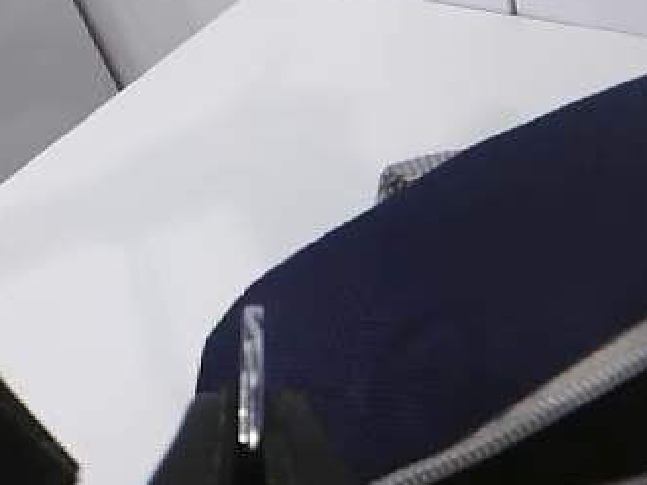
The spot at (211,431) appears at a camera distance of 0.10 m.
The estimated distance from the spot at (211,431) to the spot at (87,55) is 1.20 m.
Checking the spot at (577,59) against the spot at (71,148), the one with less depth is the spot at (577,59).
Of the spot at (154,177) and the spot at (87,55), the camera is closer to the spot at (154,177).
In terms of distance to the camera, between the spot at (152,38) and the spot at (107,148) the larger belongs to the spot at (152,38).
